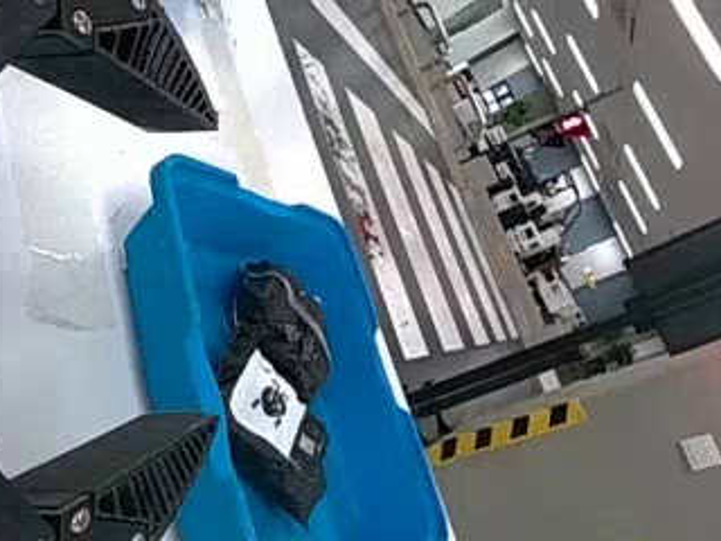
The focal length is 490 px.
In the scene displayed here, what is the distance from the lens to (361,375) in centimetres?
47.0

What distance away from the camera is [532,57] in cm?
680.1

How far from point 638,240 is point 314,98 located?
5.99 meters

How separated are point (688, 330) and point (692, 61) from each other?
12.836 ft

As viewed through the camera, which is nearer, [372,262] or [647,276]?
[647,276]

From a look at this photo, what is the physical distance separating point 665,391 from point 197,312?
2.28 meters

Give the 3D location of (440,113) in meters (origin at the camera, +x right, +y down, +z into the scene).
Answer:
(1.182, -2.306, 7.109)

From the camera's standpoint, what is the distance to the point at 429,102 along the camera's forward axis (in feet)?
23.15

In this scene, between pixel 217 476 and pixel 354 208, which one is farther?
pixel 354 208

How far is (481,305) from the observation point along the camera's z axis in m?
5.08

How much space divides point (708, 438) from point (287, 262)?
7.196 feet

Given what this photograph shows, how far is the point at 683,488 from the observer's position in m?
1.94

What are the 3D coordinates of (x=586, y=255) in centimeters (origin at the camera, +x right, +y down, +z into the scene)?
(372.2, -24.2, 777.0)

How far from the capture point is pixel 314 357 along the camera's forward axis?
0.41 metres

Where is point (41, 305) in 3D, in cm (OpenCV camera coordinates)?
(-17.9, 2.0, 28.8)

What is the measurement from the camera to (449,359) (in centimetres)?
340.3

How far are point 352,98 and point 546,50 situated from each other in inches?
161.75

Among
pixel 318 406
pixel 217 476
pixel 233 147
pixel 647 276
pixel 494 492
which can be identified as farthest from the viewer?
pixel 494 492

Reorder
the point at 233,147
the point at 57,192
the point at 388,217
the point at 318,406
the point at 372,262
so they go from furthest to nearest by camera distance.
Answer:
the point at 388,217, the point at 372,262, the point at 233,147, the point at 318,406, the point at 57,192

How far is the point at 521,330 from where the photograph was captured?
266.94 inches

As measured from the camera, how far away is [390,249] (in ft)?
10.73

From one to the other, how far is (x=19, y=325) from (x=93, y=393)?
54 millimetres

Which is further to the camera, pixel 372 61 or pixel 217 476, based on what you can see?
pixel 372 61
